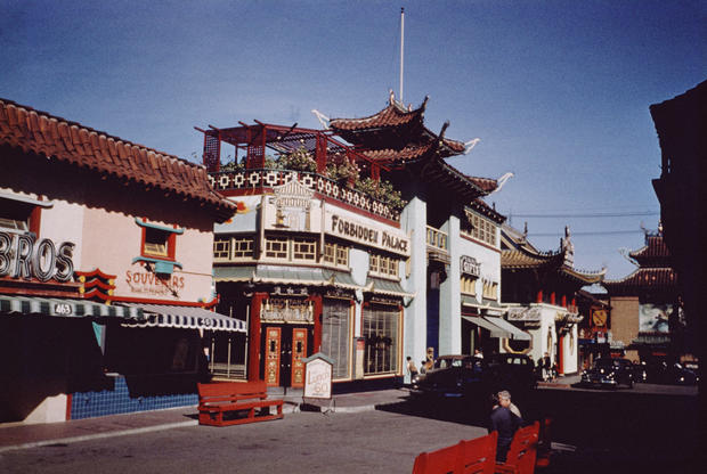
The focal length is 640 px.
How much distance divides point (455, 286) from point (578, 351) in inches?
1170

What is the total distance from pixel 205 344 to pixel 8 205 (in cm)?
760

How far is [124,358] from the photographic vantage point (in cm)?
1702

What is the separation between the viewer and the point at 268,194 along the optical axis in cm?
2386

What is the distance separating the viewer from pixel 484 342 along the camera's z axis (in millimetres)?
41812

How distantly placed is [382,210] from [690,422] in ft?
48.1

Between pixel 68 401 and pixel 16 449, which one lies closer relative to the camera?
pixel 16 449

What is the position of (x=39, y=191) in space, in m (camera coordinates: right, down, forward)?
(-7.21, -1.03, 14.70)

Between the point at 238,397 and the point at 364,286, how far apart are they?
1065 centimetres

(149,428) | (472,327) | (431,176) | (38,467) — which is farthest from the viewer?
(472,327)

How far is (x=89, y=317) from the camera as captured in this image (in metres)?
15.7

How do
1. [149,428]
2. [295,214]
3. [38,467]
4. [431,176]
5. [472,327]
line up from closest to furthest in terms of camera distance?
[38,467] → [149,428] → [295,214] → [431,176] → [472,327]

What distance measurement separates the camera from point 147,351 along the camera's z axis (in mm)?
17781

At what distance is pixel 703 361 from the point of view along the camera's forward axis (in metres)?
11.1

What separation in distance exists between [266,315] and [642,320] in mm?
52469

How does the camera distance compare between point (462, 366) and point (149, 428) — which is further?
point (462, 366)

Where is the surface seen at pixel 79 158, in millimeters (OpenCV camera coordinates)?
(-6544, -1864, 15289)

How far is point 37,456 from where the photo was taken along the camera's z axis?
1131 centimetres

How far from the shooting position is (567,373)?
53281mm

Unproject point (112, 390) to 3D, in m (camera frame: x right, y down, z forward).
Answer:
(-6.19, 3.93, 16.44)

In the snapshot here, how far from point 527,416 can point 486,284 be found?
70.7 ft

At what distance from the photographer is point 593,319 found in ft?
185

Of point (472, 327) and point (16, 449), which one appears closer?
point (16, 449)
